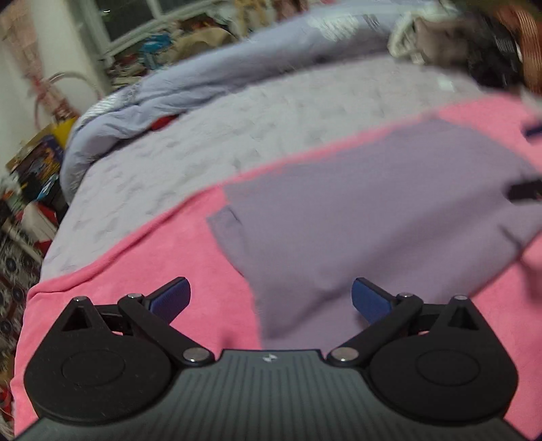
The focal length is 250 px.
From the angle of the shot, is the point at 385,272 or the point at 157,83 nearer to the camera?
the point at 385,272

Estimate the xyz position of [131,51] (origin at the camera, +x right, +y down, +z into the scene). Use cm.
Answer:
(-149.3, -177.9, 193.1)

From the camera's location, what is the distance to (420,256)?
182 millimetres

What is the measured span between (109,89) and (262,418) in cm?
258.9

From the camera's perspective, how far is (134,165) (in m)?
0.538

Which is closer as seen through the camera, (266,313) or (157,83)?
(266,313)

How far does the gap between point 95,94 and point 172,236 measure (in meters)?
2.167

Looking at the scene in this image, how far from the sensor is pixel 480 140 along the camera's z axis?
24.8 cm

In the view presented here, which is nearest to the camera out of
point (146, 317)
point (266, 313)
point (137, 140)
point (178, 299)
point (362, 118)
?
point (146, 317)

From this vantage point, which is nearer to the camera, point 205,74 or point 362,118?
point 362,118

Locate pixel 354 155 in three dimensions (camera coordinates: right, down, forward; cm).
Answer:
(10.7, -8.5, 31.4)

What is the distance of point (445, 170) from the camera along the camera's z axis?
23.4cm

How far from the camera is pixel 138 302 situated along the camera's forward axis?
0.086 meters

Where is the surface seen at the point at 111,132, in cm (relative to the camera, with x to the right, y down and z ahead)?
(-49.9, -27.2, 63.7)

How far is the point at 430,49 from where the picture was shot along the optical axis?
546 mm

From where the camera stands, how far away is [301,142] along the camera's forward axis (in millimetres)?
390

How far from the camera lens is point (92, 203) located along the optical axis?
0.461 m

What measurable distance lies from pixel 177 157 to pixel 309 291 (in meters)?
0.415

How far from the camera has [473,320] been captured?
0.064 metres

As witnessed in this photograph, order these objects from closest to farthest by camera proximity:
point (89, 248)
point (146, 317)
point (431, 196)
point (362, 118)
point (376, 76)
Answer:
1. point (146, 317)
2. point (431, 196)
3. point (89, 248)
4. point (362, 118)
5. point (376, 76)

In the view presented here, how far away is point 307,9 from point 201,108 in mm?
1600

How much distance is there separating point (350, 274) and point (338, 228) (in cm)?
5.1

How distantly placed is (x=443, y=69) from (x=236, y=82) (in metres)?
0.683
